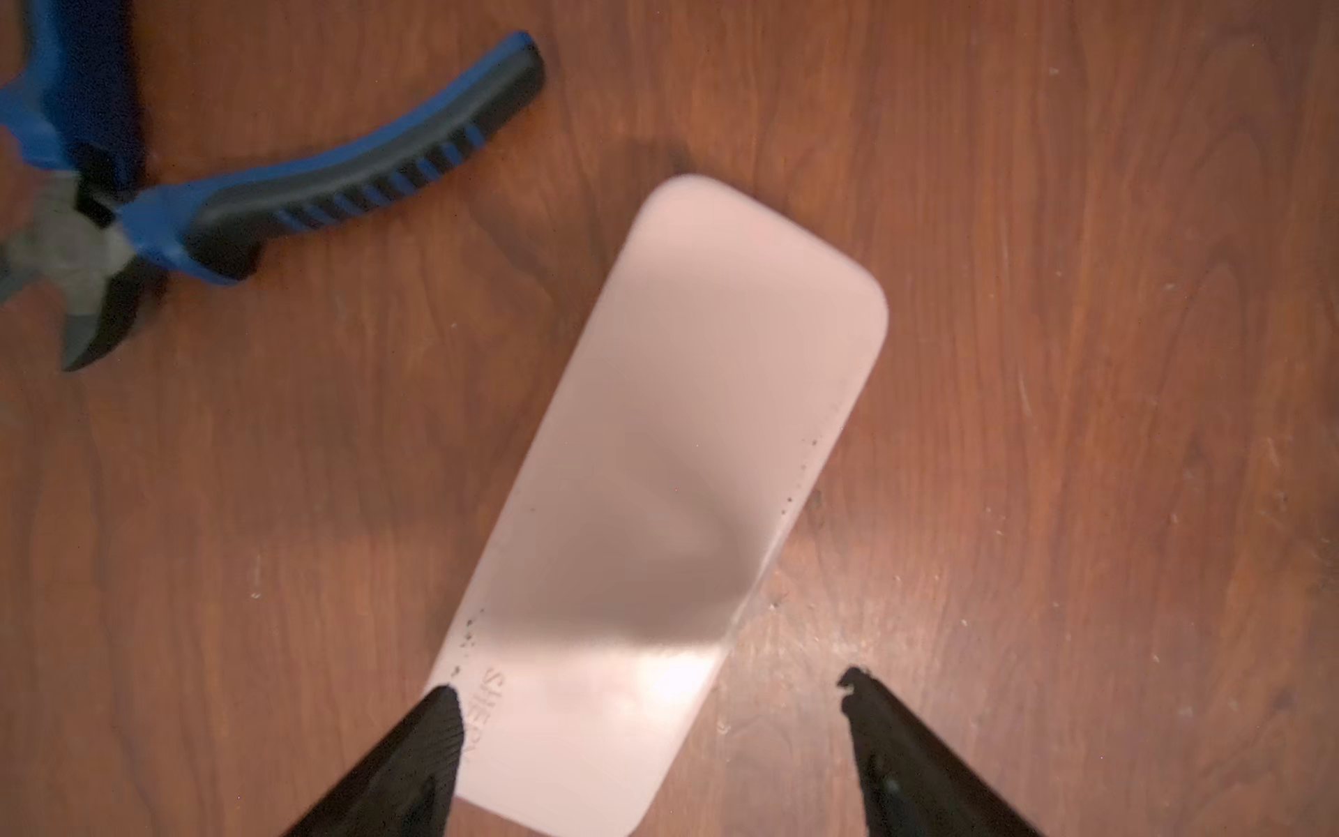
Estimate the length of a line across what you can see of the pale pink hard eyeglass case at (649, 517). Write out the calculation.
Physical size ≈ 6.8 cm
Opposite edges: (524, 459), (764, 572)
Size in pixels = √((764 - 524)² + (572 - 459)²) = 265 px
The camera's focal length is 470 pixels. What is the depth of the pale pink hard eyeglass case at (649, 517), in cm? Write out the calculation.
Distance = focal length × physical size / size in pixels = 470 × 6.8 / 265 = 12.1 cm
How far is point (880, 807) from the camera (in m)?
0.08
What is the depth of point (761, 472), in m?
0.12
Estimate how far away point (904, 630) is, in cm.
15.7
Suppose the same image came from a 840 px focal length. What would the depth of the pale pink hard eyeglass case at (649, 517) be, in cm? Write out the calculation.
Distance = focal length × physical size / size in pixels = 840 × 6.8 / 265 = 21.6 cm
